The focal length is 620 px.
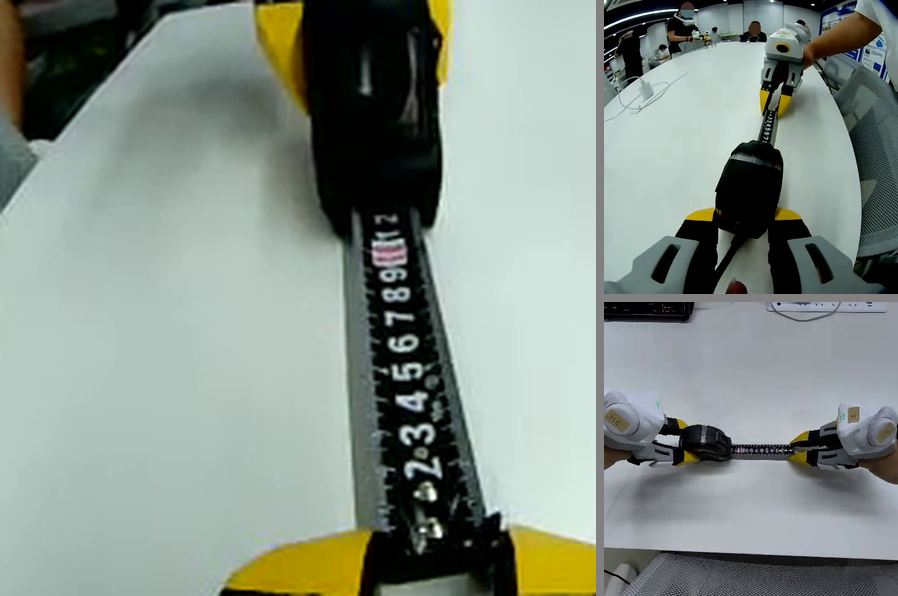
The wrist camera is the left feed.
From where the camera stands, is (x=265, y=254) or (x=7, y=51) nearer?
(x=265, y=254)

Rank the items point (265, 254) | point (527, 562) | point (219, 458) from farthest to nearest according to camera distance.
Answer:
point (265, 254) → point (219, 458) → point (527, 562)

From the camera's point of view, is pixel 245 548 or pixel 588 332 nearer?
pixel 245 548

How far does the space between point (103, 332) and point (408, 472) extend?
0.386 ft

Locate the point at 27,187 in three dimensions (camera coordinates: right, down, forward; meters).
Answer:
(-0.142, -0.052, 0.293)

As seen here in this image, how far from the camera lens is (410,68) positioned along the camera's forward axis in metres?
0.188

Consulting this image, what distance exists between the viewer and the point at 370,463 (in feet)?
0.444

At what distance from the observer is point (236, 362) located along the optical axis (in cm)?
18.5

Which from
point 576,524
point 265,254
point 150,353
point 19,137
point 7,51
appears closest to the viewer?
point 576,524

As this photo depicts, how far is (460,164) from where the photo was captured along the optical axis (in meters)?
0.246

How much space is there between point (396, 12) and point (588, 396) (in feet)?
0.441

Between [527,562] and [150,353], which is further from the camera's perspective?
[150,353]

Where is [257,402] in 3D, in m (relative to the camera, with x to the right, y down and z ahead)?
(-0.012, 0.029, 0.172)

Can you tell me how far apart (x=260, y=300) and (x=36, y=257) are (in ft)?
0.353

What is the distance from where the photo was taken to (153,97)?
0.355m

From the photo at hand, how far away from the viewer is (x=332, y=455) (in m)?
0.155

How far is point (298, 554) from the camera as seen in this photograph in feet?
0.323

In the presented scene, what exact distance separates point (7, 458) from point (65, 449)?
21mm

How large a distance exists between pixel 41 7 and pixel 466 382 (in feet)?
3.790

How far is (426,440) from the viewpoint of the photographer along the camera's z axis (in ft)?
0.450

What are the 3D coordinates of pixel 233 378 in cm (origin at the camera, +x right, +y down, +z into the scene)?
(-1.9, 2.4, 17.9)

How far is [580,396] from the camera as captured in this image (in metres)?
0.153

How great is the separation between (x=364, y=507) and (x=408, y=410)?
0.026 metres
